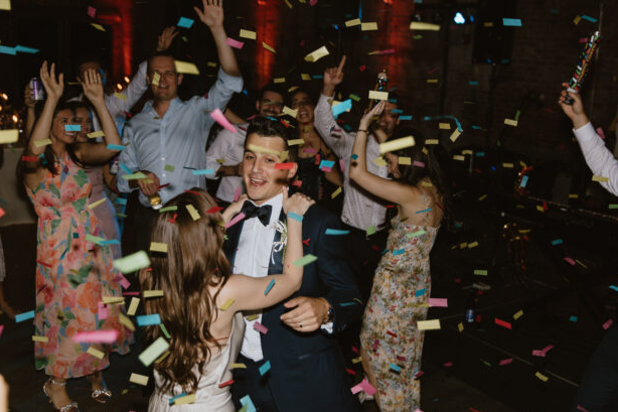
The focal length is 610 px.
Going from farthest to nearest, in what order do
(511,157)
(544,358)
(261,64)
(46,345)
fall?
(261,64) → (511,157) → (544,358) → (46,345)

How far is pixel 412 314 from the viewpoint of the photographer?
10.9 feet

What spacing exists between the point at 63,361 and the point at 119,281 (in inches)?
22.0

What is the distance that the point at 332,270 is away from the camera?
2.37 m

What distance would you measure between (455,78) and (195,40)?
5242 millimetres

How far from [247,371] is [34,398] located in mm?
2088

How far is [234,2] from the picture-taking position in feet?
39.6

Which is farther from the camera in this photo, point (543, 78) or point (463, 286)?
point (543, 78)

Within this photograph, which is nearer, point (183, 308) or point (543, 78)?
point (183, 308)

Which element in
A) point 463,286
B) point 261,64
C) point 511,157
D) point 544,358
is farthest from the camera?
point 261,64

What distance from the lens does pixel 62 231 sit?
349 cm

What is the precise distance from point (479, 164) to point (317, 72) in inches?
161

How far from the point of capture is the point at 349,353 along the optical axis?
13.5 ft

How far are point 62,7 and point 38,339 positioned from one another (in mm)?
11437

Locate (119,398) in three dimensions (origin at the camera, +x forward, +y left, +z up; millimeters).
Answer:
(3792, 1175, -1190)

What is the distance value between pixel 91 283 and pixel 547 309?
3895 millimetres

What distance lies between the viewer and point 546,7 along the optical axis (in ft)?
30.1

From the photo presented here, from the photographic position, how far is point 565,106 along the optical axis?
9.69ft

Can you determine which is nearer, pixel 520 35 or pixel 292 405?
pixel 292 405

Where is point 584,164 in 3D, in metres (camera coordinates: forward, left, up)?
(8.38, -3.79, 0.57)

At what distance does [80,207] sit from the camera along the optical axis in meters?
3.53

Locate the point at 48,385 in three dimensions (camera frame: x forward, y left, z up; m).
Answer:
(3.61, 1.53, -1.06)

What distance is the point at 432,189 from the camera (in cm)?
324
